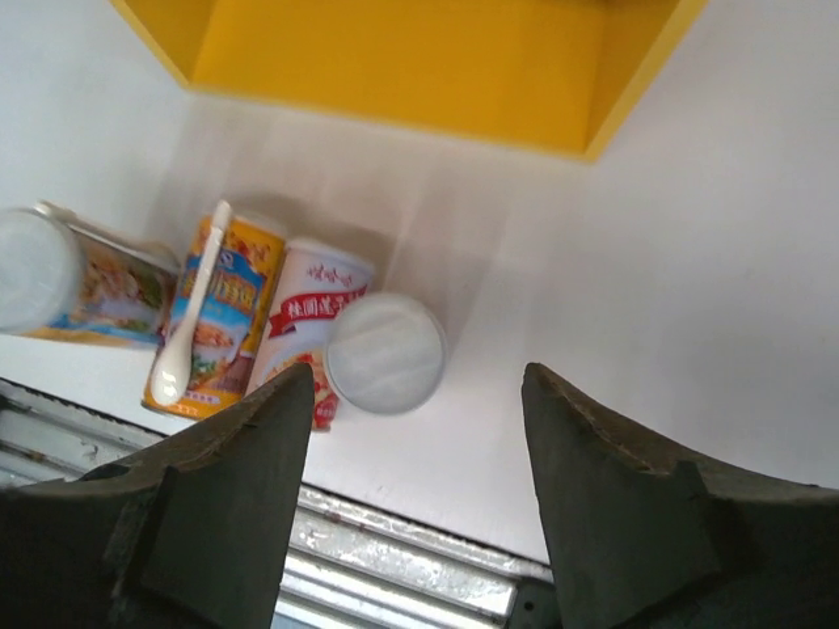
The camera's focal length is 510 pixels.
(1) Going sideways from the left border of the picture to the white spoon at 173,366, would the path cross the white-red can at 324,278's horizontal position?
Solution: No
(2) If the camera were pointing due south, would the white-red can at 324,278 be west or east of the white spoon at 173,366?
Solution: West
